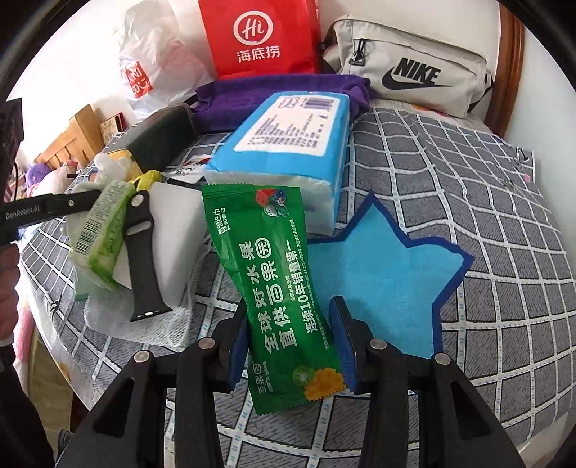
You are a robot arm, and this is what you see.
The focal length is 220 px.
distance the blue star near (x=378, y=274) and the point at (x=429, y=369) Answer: around 0.080 m
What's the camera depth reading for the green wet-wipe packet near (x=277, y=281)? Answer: around 0.103 m
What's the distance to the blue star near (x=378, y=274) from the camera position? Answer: around 0.135 m
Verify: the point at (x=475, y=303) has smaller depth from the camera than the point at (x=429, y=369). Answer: no
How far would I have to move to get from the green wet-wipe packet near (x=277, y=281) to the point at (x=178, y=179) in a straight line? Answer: around 0.173 m
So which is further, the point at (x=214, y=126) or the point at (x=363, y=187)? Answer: the point at (x=214, y=126)
